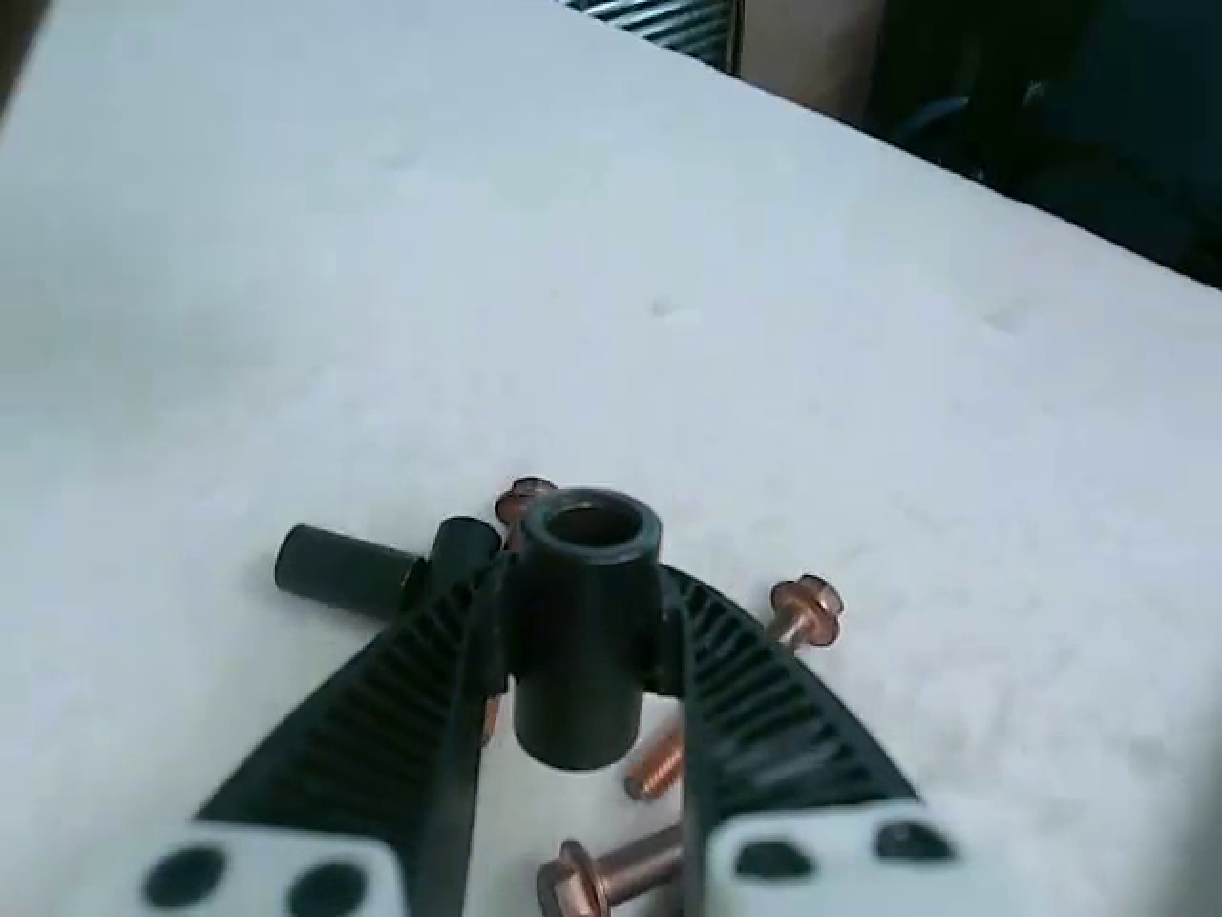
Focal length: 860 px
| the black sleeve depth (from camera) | 124 mm |
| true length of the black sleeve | 44 mm |
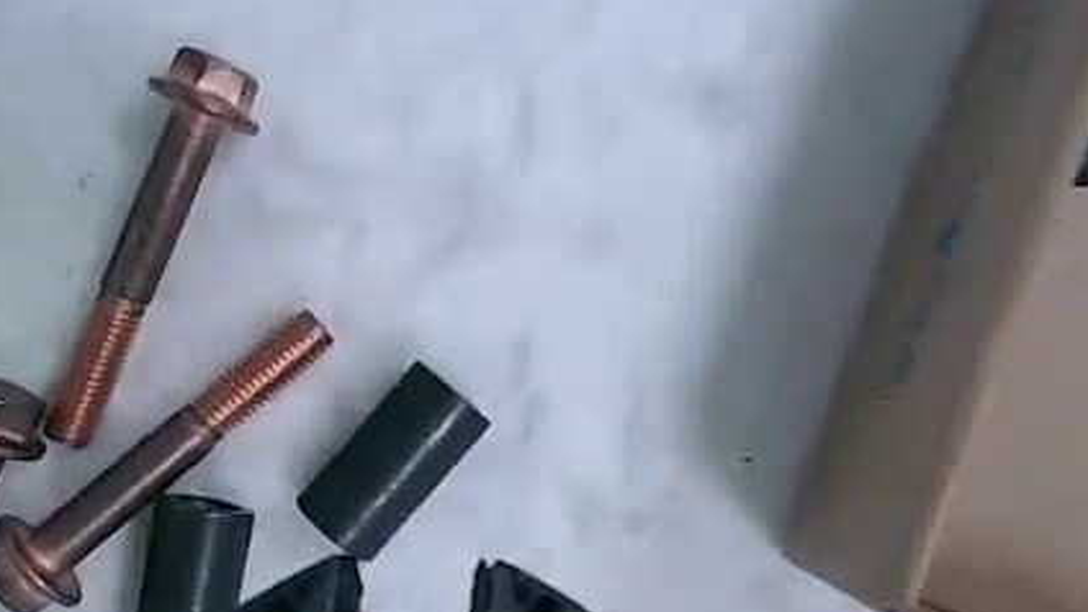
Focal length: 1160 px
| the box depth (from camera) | 202 mm |
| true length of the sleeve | 36 mm |
